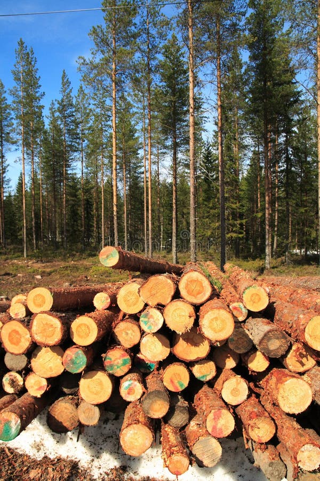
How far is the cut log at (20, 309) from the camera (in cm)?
432.8
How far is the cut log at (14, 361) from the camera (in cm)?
399.2
